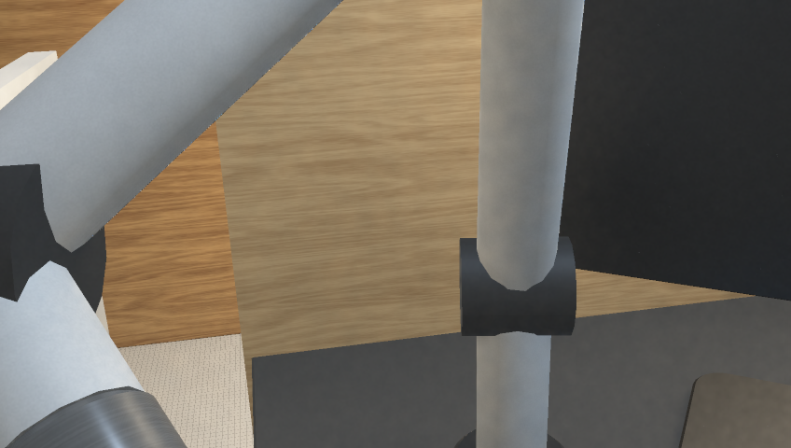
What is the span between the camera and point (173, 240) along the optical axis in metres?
2.03

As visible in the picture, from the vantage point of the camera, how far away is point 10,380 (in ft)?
0.64

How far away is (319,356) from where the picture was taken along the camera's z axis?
0.70 meters

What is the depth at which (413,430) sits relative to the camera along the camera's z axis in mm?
597

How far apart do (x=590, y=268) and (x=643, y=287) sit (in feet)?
0.98

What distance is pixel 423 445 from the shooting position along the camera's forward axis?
579mm

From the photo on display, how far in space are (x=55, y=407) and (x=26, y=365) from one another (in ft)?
0.05

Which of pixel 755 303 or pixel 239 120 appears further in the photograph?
pixel 755 303

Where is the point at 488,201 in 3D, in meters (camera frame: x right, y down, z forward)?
(0.048, -0.012, 0.411)

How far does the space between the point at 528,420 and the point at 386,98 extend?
0.34m

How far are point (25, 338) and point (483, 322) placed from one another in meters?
0.29

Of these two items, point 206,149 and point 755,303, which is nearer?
point 755,303

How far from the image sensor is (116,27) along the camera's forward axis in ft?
0.76

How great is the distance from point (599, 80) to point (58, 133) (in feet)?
1.23

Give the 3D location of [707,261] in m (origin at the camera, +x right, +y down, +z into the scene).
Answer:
(0.207, 0.025, 0.524)

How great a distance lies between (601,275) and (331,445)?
14.42 inches

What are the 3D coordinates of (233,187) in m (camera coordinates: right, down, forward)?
(-0.146, -0.033, 0.713)

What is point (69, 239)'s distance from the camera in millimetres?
234

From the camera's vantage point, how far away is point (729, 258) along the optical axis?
0.52 m

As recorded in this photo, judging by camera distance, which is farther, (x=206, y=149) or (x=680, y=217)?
(x=206, y=149)

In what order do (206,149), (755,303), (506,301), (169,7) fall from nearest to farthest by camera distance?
(169,7), (506,301), (755,303), (206,149)

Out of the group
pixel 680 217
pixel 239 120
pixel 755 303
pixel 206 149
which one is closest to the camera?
pixel 680 217

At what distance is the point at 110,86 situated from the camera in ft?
0.74
